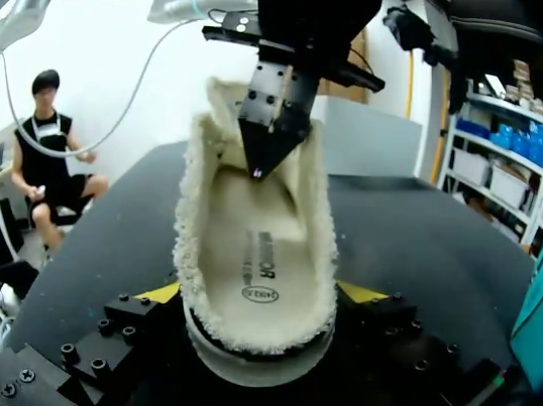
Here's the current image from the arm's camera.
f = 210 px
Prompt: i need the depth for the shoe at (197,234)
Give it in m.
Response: 0.098 metres

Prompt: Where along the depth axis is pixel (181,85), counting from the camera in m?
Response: 1.247 metres

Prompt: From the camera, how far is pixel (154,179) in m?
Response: 0.308 metres

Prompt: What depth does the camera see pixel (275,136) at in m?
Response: 0.130 metres

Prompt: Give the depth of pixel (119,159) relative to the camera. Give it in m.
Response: 1.336 metres

